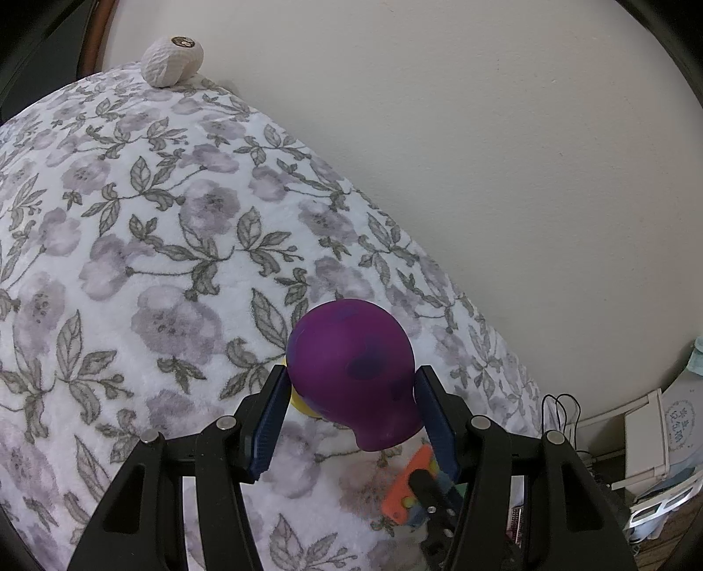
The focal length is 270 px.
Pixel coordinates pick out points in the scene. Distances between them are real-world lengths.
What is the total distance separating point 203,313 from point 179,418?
8.3cm

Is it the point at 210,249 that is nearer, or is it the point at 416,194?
the point at 210,249

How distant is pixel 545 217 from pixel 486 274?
0.449 ft

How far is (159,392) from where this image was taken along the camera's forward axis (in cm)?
14.4

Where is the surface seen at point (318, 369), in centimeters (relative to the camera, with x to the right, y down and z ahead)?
(-1.2, 2.6, 10.1)

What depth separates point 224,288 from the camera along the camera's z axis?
0.20 meters

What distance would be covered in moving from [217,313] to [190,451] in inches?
5.84

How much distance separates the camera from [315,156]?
353mm

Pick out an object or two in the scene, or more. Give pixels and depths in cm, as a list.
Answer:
- purple toy [351, 374]: 9.9 cm
- flowered bed [154, 245]: 18.2 cm
- orange block [406, 488]: 16.9 cm

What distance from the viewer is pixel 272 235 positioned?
0.833ft

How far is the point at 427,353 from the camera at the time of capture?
0.29 meters

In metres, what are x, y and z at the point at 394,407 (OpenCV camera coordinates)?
(0.018, 0.043, 0.104)

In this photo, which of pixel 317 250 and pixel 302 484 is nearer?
pixel 302 484

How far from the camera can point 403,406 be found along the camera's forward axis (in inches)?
4.16

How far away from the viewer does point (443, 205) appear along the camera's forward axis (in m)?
0.36

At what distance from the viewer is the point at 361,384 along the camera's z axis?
0.10 m

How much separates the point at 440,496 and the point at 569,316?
40.4 cm

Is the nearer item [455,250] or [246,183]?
[246,183]
